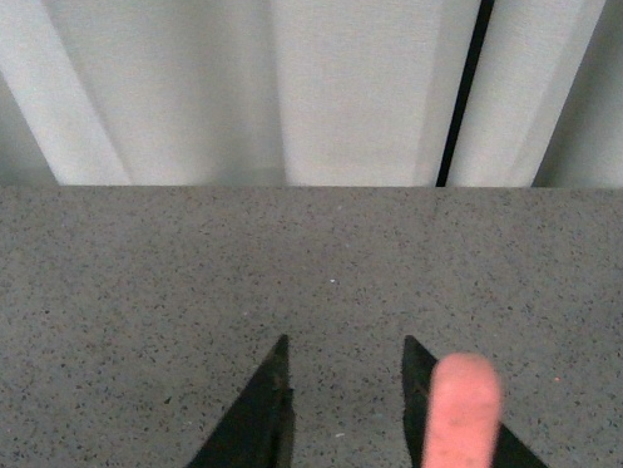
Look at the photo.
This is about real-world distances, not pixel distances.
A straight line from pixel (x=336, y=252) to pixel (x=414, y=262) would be 5.2 centimetres long.
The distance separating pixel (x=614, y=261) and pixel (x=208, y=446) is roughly 34.0 centimetres.
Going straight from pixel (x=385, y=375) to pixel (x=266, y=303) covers 8.5 centimetres.
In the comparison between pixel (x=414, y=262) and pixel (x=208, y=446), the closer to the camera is pixel (x=208, y=446).
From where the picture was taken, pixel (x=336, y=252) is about 33.9 centimetres away.
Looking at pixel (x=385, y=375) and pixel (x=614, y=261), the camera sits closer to pixel (x=385, y=375).
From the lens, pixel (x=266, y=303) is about 31.2 centimetres away.
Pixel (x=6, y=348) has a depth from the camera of 29.1 centimetres.
